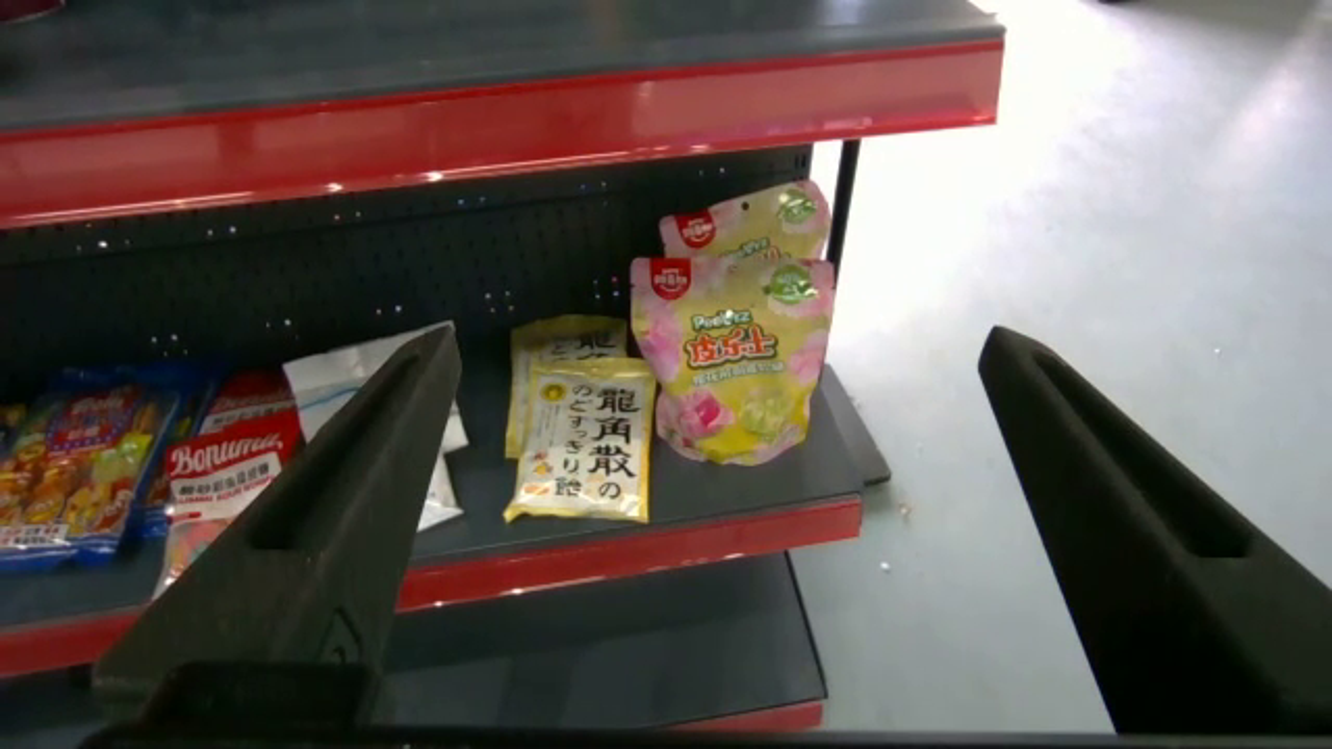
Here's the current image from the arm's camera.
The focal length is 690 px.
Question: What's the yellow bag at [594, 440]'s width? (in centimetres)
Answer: The breadth of the yellow bag at [594, 440] is about 12.0 centimetres.

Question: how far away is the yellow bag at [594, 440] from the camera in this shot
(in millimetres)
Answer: The distance between the lens and the yellow bag at [594, 440] is 671 millimetres.

